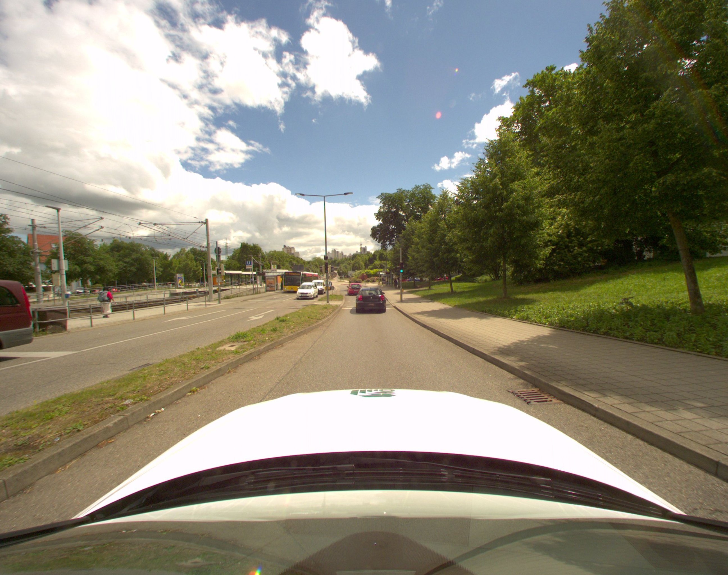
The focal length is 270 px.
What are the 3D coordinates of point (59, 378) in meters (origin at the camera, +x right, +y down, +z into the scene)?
(-5.64, 1.66, 4.96)

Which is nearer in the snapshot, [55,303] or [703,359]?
[703,359]

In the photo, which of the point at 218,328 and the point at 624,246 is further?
the point at 624,246

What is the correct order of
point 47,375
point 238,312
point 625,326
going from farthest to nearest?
1. point 238,312
2. point 625,326
3. point 47,375

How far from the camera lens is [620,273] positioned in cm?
1596

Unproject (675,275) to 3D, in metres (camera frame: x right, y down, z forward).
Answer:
(13.69, -0.46, 12.18)

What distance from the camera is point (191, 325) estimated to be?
11321 millimetres

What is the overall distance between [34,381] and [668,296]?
55.4 ft

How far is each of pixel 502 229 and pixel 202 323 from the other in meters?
15.3

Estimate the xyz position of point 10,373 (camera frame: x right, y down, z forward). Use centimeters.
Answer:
(-696, 168, 529)

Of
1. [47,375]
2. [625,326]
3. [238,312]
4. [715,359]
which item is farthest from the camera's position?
[238,312]

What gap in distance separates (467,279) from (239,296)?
118ft

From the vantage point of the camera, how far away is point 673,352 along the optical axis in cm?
497

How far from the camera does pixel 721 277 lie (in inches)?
404

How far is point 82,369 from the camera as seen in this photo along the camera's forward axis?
5516mm

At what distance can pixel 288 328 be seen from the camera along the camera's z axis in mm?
9057

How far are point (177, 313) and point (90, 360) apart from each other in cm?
1017

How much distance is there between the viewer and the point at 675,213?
691 centimetres

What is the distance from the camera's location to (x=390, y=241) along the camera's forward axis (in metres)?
54.2

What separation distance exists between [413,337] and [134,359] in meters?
6.97

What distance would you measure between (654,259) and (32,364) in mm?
26610

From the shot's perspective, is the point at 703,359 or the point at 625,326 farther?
the point at 625,326

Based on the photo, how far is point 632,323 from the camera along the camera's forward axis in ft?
22.3
